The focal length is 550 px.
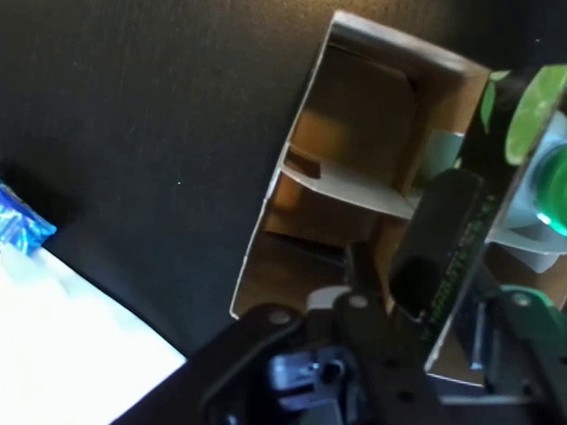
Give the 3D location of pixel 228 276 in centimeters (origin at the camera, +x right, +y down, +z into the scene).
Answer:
(-3.1, 3.7, 31.4)

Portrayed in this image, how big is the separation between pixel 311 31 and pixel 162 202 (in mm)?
123

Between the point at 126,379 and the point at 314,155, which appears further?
the point at 126,379

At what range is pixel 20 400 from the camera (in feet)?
0.999

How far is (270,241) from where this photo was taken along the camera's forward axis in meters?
0.308

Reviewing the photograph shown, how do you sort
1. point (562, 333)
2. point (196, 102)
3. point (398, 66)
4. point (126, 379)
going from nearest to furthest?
point (562, 333) < point (398, 66) < point (196, 102) < point (126, 379)

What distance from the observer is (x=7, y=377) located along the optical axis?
1.015 ft

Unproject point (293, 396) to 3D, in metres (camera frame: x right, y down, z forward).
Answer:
(0.002, 0.041, 0.121)

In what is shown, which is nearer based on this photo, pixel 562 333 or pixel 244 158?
pixel 562 333

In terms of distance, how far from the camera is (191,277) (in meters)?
0.315

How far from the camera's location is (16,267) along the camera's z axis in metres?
0.272

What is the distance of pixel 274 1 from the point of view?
11.13 inches

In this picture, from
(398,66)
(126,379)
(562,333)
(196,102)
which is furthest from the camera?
(126,379)

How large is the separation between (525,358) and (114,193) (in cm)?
25.2

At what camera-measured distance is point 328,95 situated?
0.290 m

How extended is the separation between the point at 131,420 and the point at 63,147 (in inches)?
9.50

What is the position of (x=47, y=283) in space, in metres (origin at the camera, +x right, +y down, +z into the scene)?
(-0.122, 0.037, 0.291)

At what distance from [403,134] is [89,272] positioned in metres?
0.192

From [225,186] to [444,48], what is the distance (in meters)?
0.139

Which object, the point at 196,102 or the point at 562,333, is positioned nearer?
the point at 562,333

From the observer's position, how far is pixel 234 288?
315 millimetres

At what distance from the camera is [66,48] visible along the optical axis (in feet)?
0.954

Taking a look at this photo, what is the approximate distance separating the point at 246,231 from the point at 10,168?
132 mm
